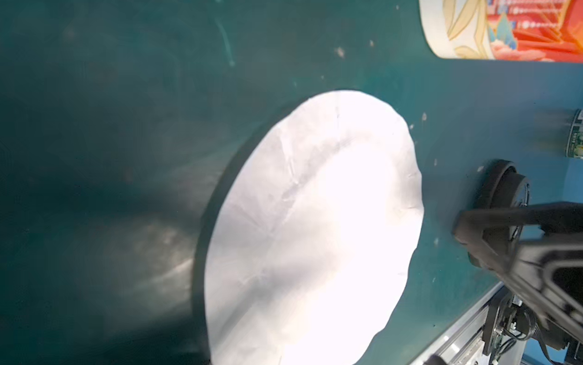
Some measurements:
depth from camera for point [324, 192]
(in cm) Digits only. 11.2
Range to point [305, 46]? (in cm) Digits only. 9.3
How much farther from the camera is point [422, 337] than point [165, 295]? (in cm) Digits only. 13.6
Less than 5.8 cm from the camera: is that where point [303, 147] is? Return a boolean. False
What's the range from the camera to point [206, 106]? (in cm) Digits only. 7.9
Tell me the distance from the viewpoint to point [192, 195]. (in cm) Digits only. 8.3
